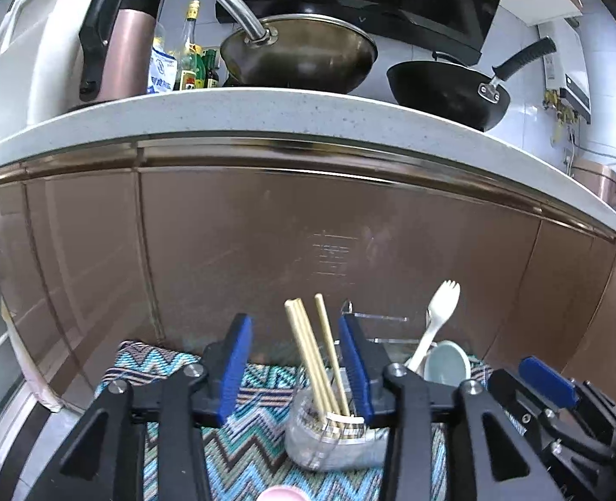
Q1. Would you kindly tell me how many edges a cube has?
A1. A cube has 12 edges.

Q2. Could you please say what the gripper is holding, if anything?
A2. It isn't holding anything.

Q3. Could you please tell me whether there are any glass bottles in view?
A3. Yes, there are.

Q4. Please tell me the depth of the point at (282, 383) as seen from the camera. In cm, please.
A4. 31.5 cm

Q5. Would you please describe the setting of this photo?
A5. It looks like a kitchen, with a light countertop above glossy brown cabinet panels.

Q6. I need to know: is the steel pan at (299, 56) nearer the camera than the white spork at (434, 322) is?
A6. no

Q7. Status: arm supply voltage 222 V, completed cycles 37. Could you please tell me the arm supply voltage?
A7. The arm supply voltage is 222 V.

